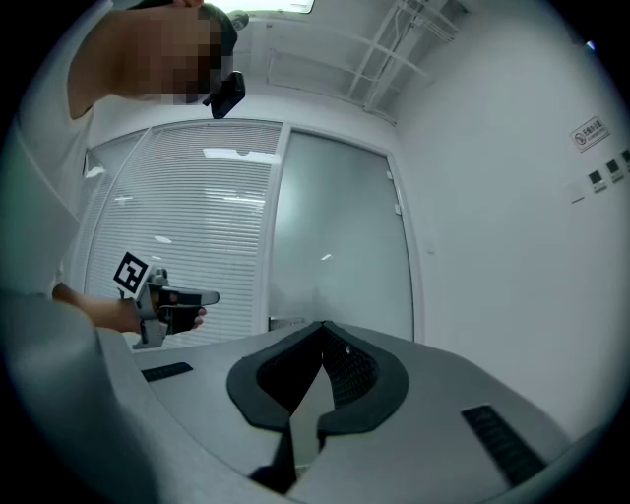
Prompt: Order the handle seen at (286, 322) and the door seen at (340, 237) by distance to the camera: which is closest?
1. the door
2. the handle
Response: 2

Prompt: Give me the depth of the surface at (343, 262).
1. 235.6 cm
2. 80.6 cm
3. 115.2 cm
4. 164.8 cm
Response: 2

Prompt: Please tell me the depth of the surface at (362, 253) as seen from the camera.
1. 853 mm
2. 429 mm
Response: 1

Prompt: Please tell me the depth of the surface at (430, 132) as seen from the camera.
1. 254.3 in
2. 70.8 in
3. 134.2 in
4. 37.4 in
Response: 4

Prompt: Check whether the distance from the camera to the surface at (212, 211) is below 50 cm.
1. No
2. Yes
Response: 1

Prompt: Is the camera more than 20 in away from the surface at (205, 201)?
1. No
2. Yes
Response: 2

